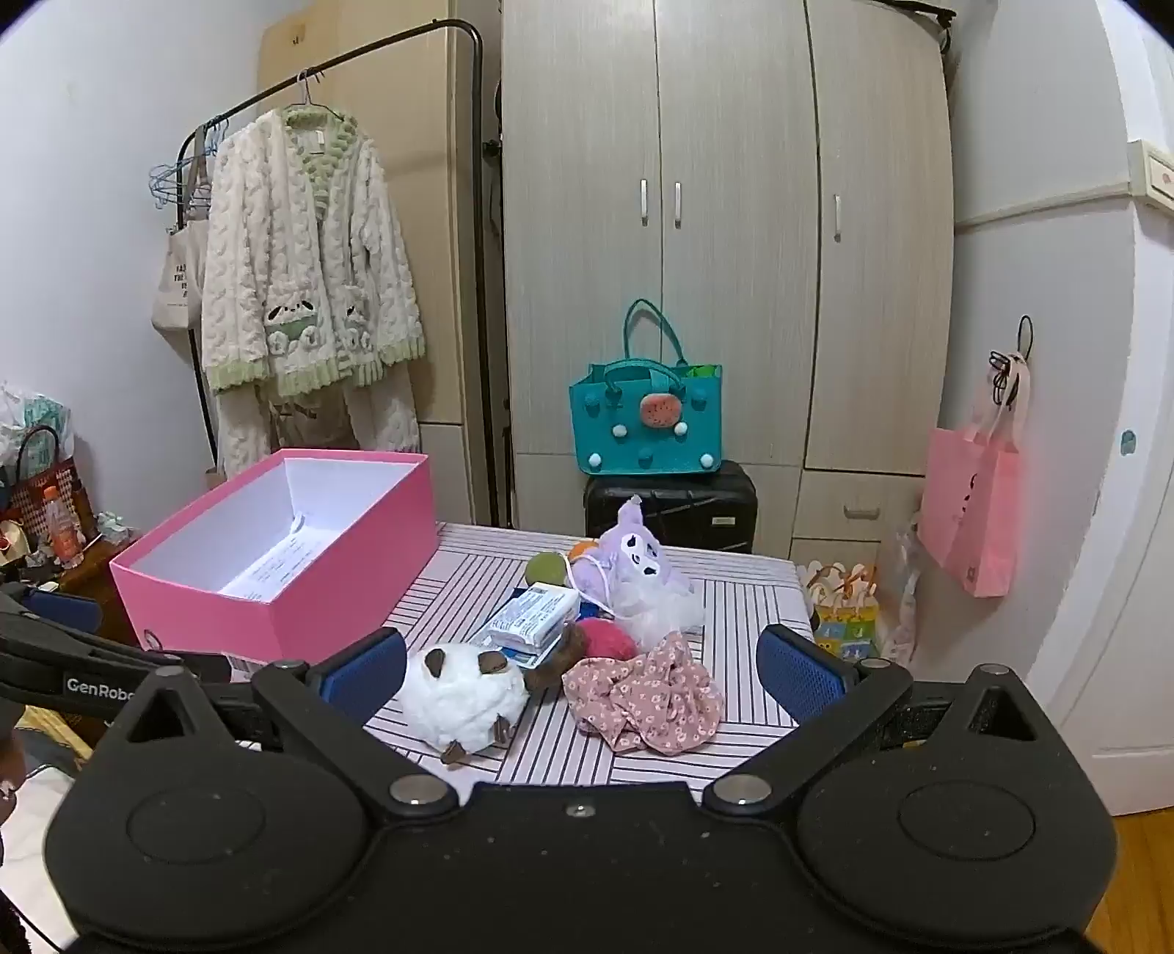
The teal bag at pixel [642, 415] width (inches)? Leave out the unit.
11.1

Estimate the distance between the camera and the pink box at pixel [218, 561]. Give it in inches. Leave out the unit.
18.7

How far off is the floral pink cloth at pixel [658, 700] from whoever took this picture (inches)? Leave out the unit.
12.9

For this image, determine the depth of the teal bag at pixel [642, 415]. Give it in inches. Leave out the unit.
39.3

